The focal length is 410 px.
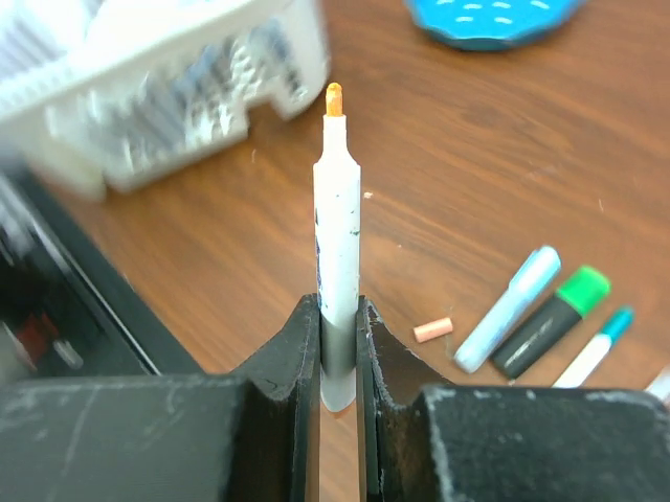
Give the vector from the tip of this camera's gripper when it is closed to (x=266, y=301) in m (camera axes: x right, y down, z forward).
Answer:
(-0.071, 0.024, 0.237)

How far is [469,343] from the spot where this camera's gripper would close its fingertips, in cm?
19.3

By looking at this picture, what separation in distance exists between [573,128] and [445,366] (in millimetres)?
263

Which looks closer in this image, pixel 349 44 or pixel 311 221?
pixel 311 221

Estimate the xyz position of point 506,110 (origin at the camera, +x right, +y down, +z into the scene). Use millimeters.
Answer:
(167, -151, 420)

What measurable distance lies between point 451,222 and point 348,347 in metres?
0.275

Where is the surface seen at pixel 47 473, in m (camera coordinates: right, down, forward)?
(-0.022, 0.016, 0.030)

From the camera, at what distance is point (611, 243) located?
33.6cm

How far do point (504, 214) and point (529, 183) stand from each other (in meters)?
0.041

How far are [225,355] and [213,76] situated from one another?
0.265m

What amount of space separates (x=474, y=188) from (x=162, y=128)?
32.7 cm

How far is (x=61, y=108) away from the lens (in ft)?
1.222

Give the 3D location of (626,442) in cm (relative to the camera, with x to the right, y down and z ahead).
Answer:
(2.1, 1.4, 3.1)

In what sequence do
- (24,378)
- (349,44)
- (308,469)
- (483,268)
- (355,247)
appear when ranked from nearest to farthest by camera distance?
(308,469) → (355,247) → (483,268) → (24,378) → (349,44)

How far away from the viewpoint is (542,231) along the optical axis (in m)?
0.354

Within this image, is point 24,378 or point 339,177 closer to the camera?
point 339,177

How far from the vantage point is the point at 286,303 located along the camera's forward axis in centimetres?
38.1

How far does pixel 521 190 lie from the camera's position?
1.235 ft

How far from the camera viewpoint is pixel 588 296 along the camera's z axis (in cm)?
30.6

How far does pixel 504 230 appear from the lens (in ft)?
1.191

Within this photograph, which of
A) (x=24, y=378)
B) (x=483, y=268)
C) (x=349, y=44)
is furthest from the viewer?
(x=349, y=44)

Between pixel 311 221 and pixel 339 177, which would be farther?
pixel 311 221

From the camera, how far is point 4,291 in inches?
14.78

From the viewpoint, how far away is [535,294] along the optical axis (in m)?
0.320

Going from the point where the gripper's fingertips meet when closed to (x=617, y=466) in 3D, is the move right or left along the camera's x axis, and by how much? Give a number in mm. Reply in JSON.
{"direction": "right", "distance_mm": 21}

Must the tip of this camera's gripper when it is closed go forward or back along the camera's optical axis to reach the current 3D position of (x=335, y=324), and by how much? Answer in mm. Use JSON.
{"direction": "back", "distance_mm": 25}

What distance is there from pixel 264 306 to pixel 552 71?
383 millimetres
